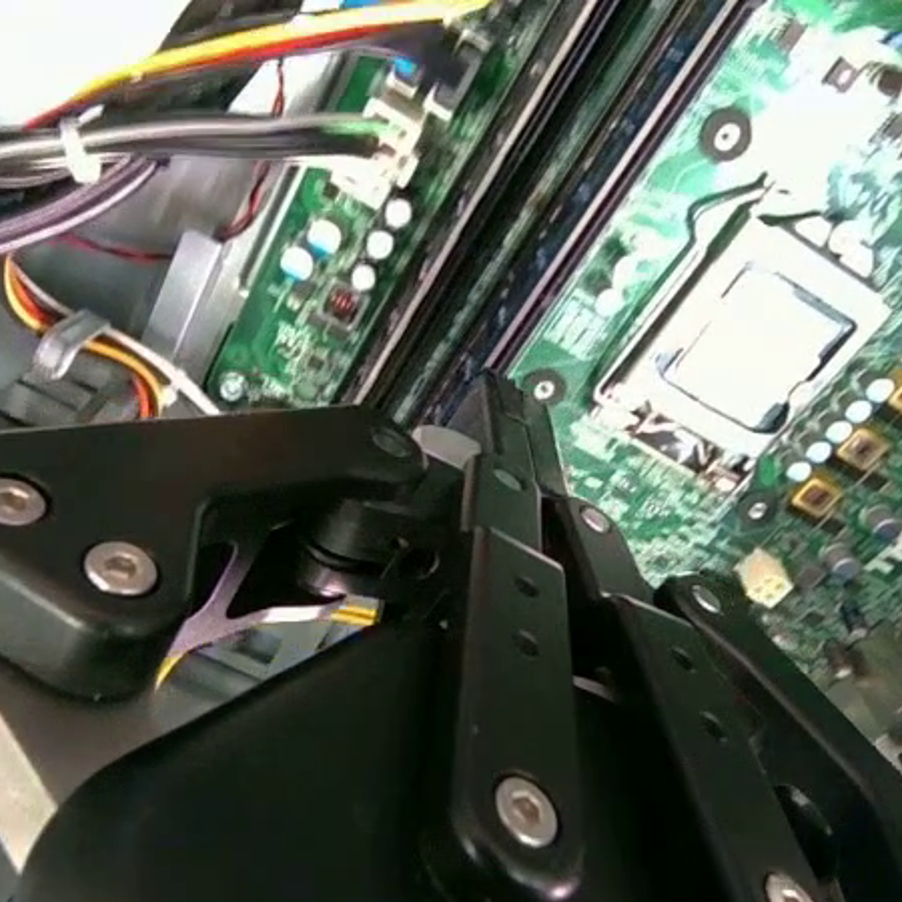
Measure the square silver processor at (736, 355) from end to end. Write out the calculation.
Real size ≈ 5.5 cm
Edge pixels: (685, 428), (814, 247)
Size in the image = sqrt((814 - 685)^2 + (428 - 247)^2) = 222 px
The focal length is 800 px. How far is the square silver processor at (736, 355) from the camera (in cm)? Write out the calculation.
Distance = focal length * real size / size in the image = 800 * 5.5 / 222 = 19.8 cm
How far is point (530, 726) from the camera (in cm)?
7.3
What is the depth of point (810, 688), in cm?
11.2
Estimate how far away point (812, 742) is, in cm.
10.1
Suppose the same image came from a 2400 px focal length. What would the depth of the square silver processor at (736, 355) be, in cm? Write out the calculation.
Distance = focal length * real size / size in the image = 2400 * 5.5 / 222 = 59.5 cm
